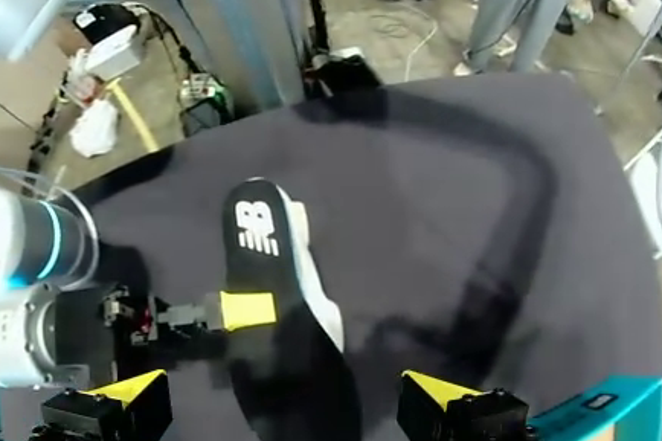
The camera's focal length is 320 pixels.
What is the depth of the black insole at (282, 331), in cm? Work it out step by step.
Real size ≈ 7.3 cm
Opposite edges: (227, 353), (316, 319)
Apparent size = √((316 − 227)² + (353 − 319)²) = 95 px
Distance from the camera = focal length × real size ÷ apparent size = 320 × 7.3 ÷ 95 = 24.6 cm
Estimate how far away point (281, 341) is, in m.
0.23
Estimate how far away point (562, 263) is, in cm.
39.6
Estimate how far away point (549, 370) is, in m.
0.36
